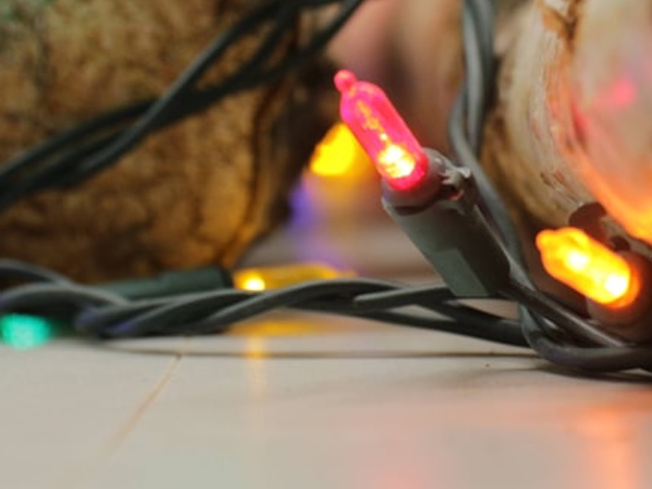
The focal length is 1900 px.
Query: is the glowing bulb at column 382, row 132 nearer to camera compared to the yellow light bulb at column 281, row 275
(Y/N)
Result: Y.
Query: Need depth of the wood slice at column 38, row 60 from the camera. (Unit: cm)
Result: 22.0 centimetres.
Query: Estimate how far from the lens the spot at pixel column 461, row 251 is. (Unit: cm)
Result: 18.8 centimetres.
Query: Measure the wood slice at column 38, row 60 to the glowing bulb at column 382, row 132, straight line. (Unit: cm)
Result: 5.5 centimetres.
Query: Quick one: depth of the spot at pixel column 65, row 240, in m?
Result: 0.225 metres.
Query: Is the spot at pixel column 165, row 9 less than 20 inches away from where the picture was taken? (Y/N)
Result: Y.
